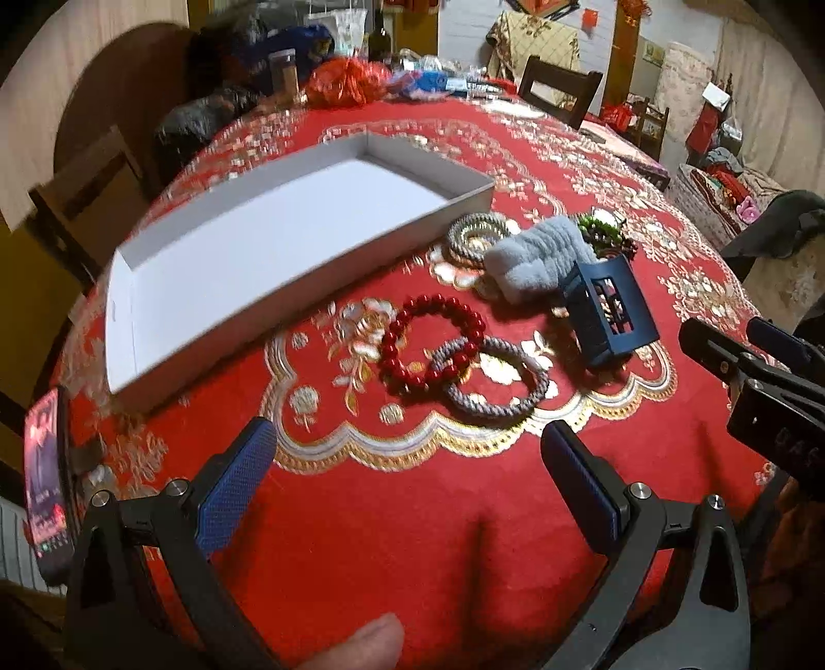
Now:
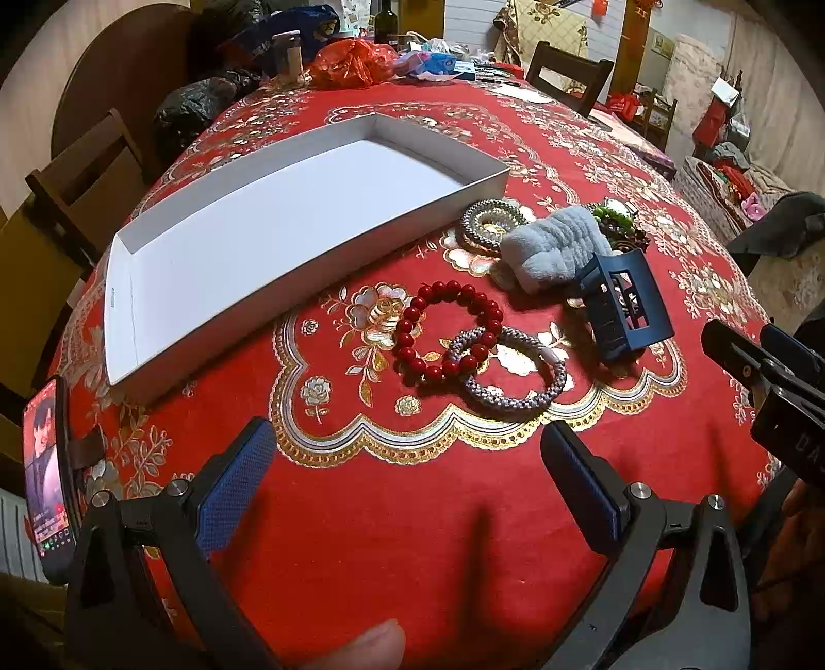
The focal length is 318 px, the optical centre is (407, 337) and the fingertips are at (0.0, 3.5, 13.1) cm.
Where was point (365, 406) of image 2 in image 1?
[351, 414]
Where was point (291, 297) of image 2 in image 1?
[282, 312]
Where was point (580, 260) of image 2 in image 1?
[563, 269]
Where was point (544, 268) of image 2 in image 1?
[526, 278]
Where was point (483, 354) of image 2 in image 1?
[465, 363]
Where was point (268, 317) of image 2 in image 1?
[260, 331]
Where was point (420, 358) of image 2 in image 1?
[404, 369]
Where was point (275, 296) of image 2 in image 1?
[266, 311]
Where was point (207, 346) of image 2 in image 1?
[202, 357]
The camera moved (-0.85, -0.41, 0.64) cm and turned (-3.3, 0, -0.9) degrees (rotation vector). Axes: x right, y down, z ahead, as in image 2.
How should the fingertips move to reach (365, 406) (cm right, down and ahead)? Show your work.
Match in image 1: (351, 414)
Lens distortion: too large to triangulate
Depth ≈ 15.9 cm
Right of the camera = (x − centre x) × depth ÷ focal length = (365 − 407) × 15.9 ÷ 318 = -2.1 cm
Down from the camera = (y − centre y) × depth ÷ focal length = (406 − 337) × 15.9 ÷ 318 = 3.5 cm
Offset = (right, down, depth) − fingertips = (-2.1, 3.5, 15.9) − (0.0, 3.5, 13.1) = (-2.1, 0.0, 2.8) cm
Would the fingertips close on that exact spot? no
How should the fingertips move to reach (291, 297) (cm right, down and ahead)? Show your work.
Match in image 1: (282, 312)
Lens distortion: small
Corrected for the turn = (282, 312) rotated by (3.3, 0, 0.9) degrees = (282, 291)
Disparity in x = 282 − 291 = -9 px, too small to triangulate
Depth ≈ 18.5 cm
Right of the camera ≈ -7.1 cm
Down from the camera ≈ -2.4 cm
Offset = (right, down, depth) − fingertips = (-7.1, -2.4, 18.5) − (0.0, 3.5, 13.1) = (-7.1, -5.9, 5.4) cm
Would the fingertips close on that exact spot? no
